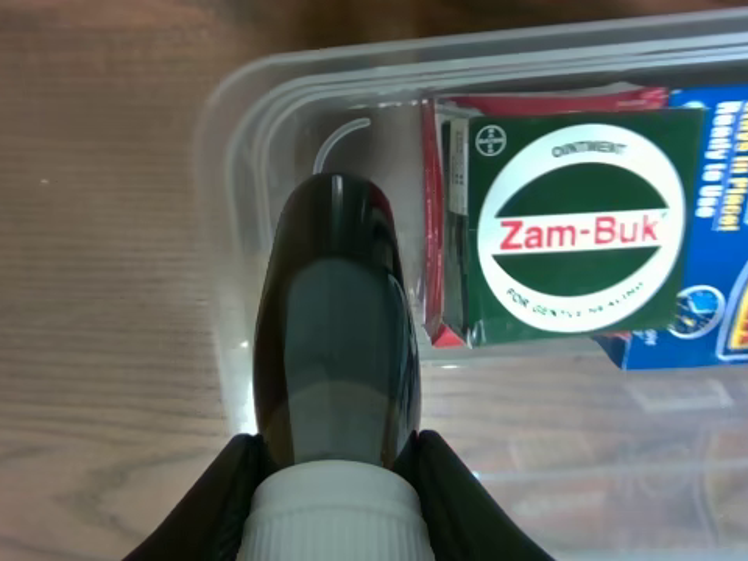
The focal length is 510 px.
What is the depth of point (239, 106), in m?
0.188
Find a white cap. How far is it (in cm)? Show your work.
Position in the image: (335, 508)
Opposite edges: (251, 511), (419, 511)
Apparent size = 419 - 251 = 168 px
True size ≈ 2.5 cm
Distance = focal length × true size / apparent size = 510 × 2.5 / 168 = 7.6 cm
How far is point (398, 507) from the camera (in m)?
0.073
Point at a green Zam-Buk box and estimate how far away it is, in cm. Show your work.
Position in the image: (571, 184)
Opposite edges: (446, 232), (685, 223)
Apparent size = √((685 - 446)² + (232 - 223)²) = 239 px
True size ≈ 6.3 cm
Distance = focal length × true size / apparent size = 510 × 6.3 / 239 = 13.4 cm
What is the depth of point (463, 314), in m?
0.141
